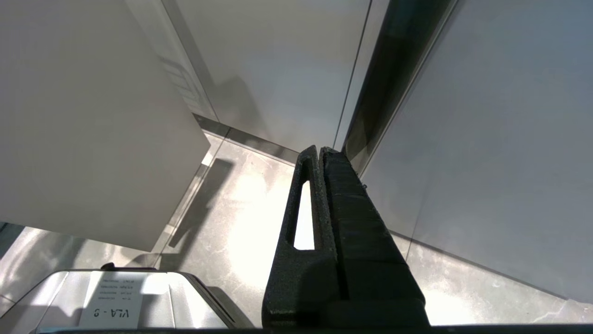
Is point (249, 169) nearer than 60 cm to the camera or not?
no
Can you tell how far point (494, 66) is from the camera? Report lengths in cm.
23.1 cm
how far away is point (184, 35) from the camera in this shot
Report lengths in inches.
19.7 in
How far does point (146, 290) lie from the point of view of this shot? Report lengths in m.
0.514 m
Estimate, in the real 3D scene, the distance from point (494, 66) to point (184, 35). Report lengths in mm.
460 mm
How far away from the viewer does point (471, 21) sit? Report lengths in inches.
8.3 in
